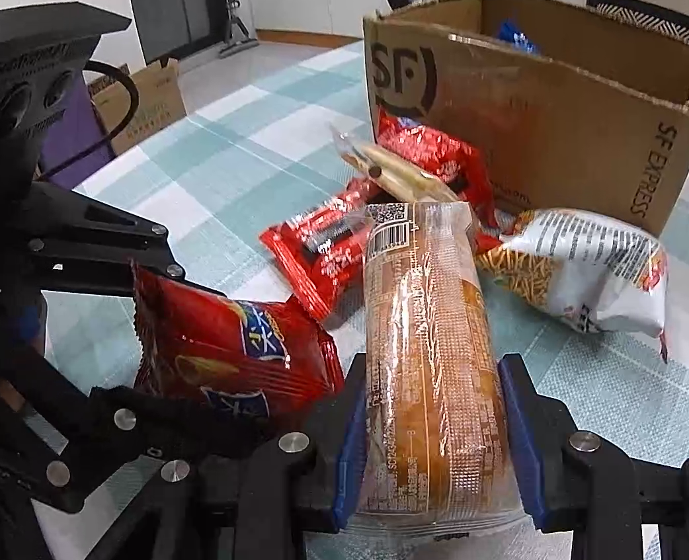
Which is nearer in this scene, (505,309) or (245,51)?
(505,309)

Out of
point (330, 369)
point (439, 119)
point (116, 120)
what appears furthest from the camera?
point (116, 120)

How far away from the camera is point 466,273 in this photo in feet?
0.439

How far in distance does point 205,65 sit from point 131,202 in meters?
2.894

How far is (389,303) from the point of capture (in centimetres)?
12.7

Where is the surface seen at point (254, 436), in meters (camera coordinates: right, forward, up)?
(-0.034, 0.134, -0.054)

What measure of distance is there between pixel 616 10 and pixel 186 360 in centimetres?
245.0

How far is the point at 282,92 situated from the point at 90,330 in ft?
1.158

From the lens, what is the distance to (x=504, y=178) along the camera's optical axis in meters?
0.236

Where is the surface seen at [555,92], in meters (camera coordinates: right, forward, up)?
(0.104, 0.171, 0.097)

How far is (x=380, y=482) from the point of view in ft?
0.321

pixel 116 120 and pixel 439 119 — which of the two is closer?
pixel 439 119

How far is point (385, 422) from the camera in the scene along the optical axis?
0.342 feet

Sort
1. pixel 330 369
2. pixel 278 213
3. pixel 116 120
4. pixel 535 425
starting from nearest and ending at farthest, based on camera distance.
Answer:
1. pixel 535 425
2. pixel 330 369
3. pixel 278 213
4. pixel 116 120

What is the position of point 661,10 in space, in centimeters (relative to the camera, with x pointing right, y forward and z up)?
(154.6, 126.2, 143.6)

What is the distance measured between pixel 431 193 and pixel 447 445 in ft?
0.400

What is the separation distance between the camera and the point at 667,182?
5.95 inches

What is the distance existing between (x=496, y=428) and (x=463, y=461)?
0.013 m

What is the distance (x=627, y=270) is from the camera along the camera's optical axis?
14.0cm

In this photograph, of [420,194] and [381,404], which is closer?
[381,404]

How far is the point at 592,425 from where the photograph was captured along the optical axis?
15.2cm

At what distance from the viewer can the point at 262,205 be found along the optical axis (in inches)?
11.83

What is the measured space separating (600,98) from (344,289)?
6.51 inches
